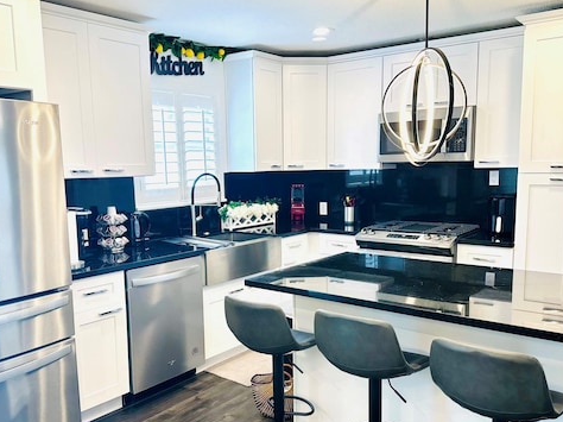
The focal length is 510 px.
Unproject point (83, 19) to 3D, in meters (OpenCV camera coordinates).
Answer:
(-1.24, -1.19, 3.24)

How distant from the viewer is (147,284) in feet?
10.6

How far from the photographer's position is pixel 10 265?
2370 mm

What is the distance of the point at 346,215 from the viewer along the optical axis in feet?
16.3

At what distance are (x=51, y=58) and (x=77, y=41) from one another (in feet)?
0.75

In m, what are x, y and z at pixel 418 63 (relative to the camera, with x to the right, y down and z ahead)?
(0.63, -0.68, 2.42)

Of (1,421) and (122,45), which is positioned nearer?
(1,421)

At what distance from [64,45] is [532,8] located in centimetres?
309

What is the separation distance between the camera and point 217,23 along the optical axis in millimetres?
3709

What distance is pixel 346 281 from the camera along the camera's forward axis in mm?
2619

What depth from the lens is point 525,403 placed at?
1737 millimetres

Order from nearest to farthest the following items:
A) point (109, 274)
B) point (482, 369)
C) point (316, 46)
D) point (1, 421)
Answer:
point (482, 369)
point (1, 421)
point (109, 274)
point (316, 46)

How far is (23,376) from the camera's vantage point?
7.95ft

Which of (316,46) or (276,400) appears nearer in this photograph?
(276,400)

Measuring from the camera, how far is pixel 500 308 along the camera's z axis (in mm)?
2081

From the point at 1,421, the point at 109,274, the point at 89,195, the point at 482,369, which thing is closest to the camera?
the point at 482,369

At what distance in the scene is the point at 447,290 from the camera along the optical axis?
7.77 ft

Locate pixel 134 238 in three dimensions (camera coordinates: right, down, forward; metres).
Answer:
(-1.09, 0.20, 3.78)

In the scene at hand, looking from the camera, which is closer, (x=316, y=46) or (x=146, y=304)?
(x=146, y=304)

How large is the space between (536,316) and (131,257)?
2364 millimetres

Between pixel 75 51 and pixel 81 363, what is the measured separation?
6.20ft

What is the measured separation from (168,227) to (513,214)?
9.11ft

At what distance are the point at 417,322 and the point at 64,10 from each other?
271cm
